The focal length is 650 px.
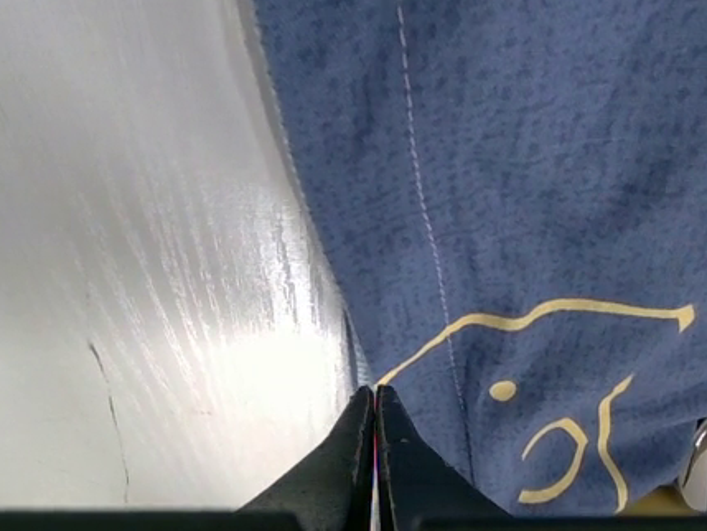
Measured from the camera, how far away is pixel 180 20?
95 millimetres

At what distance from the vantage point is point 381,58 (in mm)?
95

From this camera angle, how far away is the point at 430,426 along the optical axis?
0.606ft

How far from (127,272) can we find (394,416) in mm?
63

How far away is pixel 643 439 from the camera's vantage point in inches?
8.35

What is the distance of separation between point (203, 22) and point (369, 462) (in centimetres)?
7.1

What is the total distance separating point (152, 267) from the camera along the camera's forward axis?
13.3 cm

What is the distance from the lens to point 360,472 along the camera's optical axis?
0.296ft

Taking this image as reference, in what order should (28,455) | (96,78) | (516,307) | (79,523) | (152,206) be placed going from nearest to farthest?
(79,523) < (96,78) < (152,206) < (516,307) < (28,455)

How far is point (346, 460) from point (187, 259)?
0.195ft

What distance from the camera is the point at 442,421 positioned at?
0.599 feet

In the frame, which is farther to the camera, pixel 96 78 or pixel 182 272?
pixel 182 272

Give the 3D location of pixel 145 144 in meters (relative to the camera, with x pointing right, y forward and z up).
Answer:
(-0.035, 0.110, 0.020)

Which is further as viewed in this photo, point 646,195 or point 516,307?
point 516,307

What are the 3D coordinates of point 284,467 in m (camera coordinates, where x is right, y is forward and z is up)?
(-0.024, 0.217, -0.070)

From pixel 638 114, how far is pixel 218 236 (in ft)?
0.26

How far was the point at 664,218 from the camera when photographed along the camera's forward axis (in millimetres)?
123

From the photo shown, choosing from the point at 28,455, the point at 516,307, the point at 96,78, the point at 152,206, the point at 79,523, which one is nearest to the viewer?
the point at 79,523

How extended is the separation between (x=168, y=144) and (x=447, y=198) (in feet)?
0.17

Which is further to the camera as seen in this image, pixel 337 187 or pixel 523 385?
pixel 523 385

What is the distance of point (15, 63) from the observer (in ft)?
0.32

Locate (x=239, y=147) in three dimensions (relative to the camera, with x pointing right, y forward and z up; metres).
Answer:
(-0.020, 0.113, 0.020)

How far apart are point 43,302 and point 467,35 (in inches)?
3.98
